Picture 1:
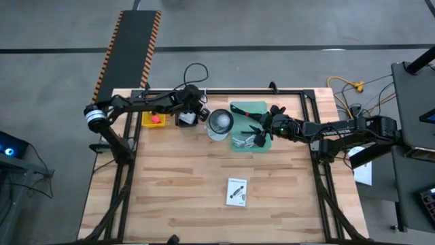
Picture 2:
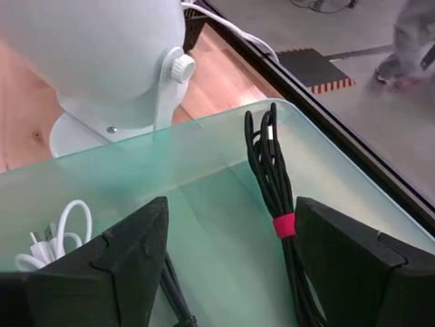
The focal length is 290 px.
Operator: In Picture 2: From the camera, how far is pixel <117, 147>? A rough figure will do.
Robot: roughly 19 centimetres
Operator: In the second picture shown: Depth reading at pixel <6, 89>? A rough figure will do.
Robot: roughly 29 centimetres
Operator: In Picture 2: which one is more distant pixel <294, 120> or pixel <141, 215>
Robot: pixel <294, 120>
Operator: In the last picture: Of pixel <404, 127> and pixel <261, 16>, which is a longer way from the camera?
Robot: pixel <261, 16>
